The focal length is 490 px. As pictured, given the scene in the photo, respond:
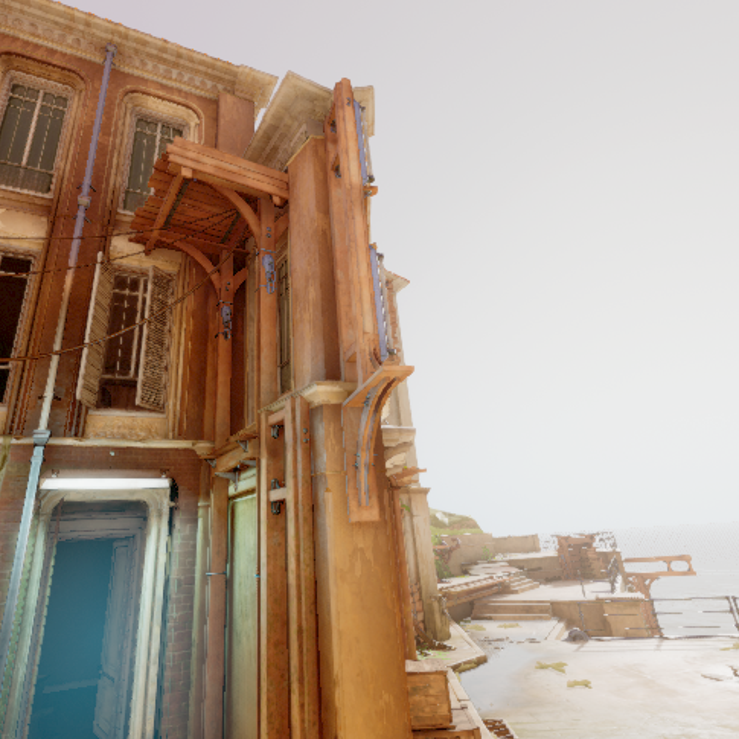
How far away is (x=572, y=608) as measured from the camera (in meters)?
20.5

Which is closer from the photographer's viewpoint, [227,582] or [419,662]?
[419,662]

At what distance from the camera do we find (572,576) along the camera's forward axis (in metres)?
28.2

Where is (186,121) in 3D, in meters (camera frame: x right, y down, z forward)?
(-4.03, -5.47, 10.02)

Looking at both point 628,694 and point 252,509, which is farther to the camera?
point 628,694

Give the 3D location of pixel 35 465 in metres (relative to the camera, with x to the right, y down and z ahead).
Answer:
(-4.57, 1.30, 6.47)

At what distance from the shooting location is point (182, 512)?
734 centimetres

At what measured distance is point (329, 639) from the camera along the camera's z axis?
475 centimetres

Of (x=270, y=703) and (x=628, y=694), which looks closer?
(x=270, y=703)

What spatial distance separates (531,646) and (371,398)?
45.8 ft

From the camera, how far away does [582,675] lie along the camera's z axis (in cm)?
1224

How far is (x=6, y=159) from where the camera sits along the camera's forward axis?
807cm

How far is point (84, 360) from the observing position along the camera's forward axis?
23.5 feet

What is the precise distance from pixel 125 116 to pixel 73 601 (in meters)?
12.0

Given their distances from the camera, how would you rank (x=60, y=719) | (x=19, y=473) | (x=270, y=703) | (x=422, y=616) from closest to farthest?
(x=270, y=703) → (x=19, y=473) → (x=60, y=719) → (x=422, y=616)

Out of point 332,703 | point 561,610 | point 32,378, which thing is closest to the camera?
point 332,703

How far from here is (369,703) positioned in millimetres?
4627

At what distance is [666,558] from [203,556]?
1191 inches

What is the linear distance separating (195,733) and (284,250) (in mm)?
7075

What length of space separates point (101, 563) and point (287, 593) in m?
10.5

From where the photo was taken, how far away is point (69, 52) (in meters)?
8.80

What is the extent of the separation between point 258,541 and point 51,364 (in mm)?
4134

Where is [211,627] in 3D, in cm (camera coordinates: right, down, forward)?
(-219, 349, 685)
